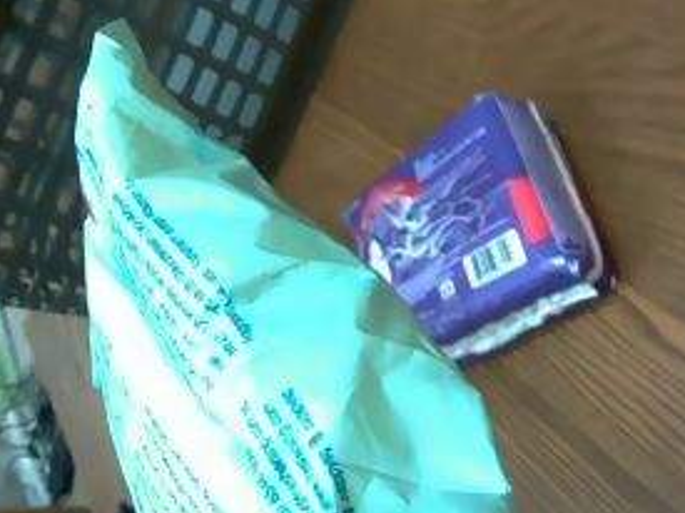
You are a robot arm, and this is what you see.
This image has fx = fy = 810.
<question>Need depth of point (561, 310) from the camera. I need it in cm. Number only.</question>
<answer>41.3</answer>
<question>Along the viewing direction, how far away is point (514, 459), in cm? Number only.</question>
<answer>42.7</answer>
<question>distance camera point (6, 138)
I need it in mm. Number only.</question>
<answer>520</answer>
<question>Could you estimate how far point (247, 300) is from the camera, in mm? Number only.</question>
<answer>94</answer>
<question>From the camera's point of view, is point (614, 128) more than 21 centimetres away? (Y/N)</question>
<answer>Y</answer>
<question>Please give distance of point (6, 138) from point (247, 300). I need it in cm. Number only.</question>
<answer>48.0</answer>
